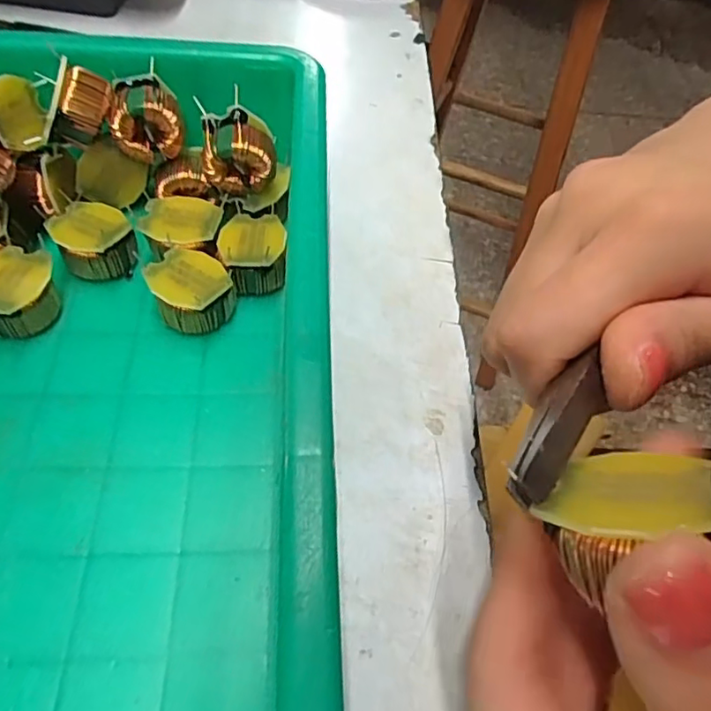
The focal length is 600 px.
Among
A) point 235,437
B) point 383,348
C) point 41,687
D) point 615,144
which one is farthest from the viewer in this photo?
point 615,144

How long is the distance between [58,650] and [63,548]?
0.03m

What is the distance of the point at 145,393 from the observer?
209 mm

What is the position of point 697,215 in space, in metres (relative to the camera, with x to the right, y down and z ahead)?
(0.077, -0.031, 0.134)

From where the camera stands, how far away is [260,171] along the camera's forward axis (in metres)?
0.23

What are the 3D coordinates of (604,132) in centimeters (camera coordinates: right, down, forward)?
(72.4, -64.7, 173.1)

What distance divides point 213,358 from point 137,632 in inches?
3.69

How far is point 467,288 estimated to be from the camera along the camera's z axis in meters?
1.27

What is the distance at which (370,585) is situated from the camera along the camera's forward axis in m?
0.18

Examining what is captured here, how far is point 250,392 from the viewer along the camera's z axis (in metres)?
0.21

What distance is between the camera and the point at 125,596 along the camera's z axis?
16.9 centimetres

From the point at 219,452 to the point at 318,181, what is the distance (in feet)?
0.33

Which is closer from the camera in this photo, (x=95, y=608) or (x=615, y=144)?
(x=95, y=608)

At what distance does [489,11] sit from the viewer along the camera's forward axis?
1.93 meters

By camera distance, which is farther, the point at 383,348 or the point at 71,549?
the point at 383,348

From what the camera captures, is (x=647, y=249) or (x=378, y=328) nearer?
(x=647, y=249)

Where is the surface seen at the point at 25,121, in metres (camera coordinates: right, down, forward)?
(-0.129, -0.092, 0.233)

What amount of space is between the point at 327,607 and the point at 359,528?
70mm

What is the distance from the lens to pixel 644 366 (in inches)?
4.73

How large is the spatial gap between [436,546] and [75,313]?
0.16 m

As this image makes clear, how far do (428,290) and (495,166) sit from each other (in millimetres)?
1475

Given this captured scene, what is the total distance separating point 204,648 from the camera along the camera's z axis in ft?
0.53

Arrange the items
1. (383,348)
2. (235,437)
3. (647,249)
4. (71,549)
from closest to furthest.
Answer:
(647,249) < (71,549) < (235,437) < (383,348)
